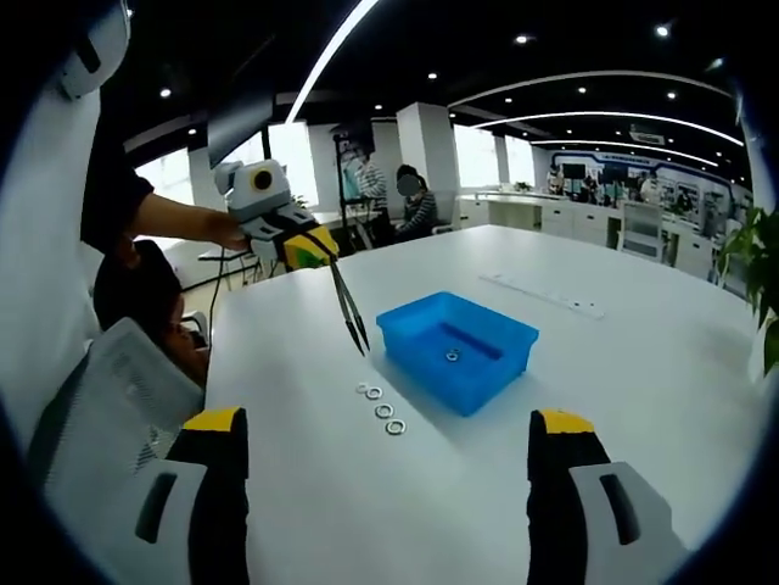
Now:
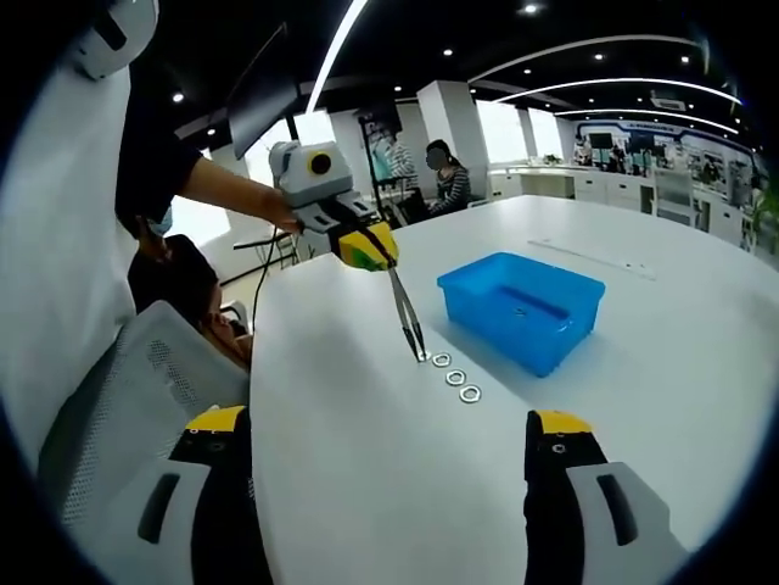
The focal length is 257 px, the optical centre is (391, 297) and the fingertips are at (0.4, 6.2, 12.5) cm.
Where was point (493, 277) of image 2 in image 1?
[433, 316]
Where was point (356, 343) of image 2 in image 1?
[297, 370]
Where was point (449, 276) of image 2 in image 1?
[388, 315]
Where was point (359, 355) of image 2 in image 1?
[301, 382]
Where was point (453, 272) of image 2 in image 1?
[392, 311]
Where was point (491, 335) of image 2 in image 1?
[422, 374]
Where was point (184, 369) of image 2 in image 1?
[147, 383]
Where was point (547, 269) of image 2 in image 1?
[485, 313]
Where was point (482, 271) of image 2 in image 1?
[422, 310]
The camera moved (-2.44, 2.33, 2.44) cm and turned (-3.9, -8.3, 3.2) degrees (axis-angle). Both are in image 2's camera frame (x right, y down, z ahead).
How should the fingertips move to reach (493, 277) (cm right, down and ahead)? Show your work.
Match in image 1: (433, 316)
Lens distortion: too large to triangulate
Depth by eye ≈ 33.8 cm
Right of the camera ≈ 14.3 cm
Down from the camera ≈ -2.9 cm
Offset = (right, down, depth) − fingertips = (14.3, -2.9, 33.8) − (0.4, 6.2, 12.5) = (13.9, -9.1, 21.3) cm
If I closed now, would that point be between the fingertips? no
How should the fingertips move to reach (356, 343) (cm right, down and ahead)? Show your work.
Match in image 1: (297, 370)
Lens distortion: too large to triangulate
Depth by eye ≈ 31.4 cm
Right of the camera = (x − centre x) × depth / focal length = (356 − 391) × 31.4 / 257 = -4.3 cm
Down from the camera = (y − centre y) × depth / focal length = (343 − 297) × 31.4 / 257 = 5.6 cm
Offset = (right, down, depth) − fingertips = (-4.3, 5.6, 31.4) − (0.4, 6.2, 12.5) = (-4.7, -0.6, 18.9) cm
If I closed now, would that point be between the fingertips? no
